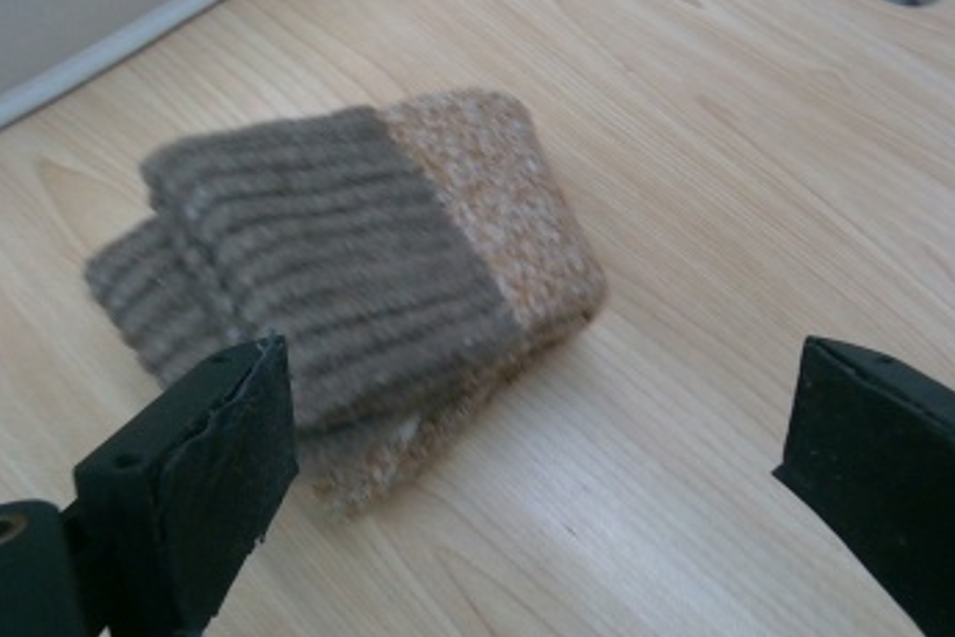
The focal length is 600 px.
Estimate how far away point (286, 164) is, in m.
0.155
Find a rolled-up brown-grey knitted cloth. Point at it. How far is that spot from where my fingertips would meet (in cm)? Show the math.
Where the fingertips would meet: pixel (536, 372), depth ≈ 11.2 cm
Rolled-up brown-grey knitted cloth: pixel (361, 231), depth ≈ 15.5 cm
Ahead = object depth − fingertip depth = 15.5 − 11.2 = 4.3 cm
Right of the fingertips ≈ -4.2 cm
Down from the fingertips ≈ -3.3 cm
Straight-line distance = √(ahead² + right² + down²) = √(4.3² + (-4.2)² + (-3.3)²) = 6.9 cm
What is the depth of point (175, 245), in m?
0.145
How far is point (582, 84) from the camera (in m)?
0.276
